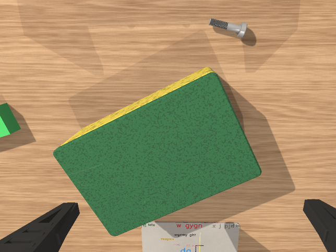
**Should you shift left or right to be lined up with the bolt?
(A) right (B) left**
A

**In the direction the gripper is pointing, how far off is the card?
(A) 3.5 cm (B) 7.6 cm**
B

**What vertical jog, in the tool frame, puts the fingertips in line with the card?
(A) 10.1 cm down (B) 10.1 cm up**
A

**Vertical offset of the bolt w.r.t. gripper axis, tool frame.
(A) 7.4 cm down (B) 7.4 cm up**
B

**Which way and how far, on each of its three axes, should the hand travel to reach the sponge seen at <159, 154>? I need it in centimeters.**
1.8 cm left, 0.1 cm up, 4.2 cm forward

**Does the TCP fall short of the bolt after 20 cm along its heading?
(A) Yes (B) No**
B

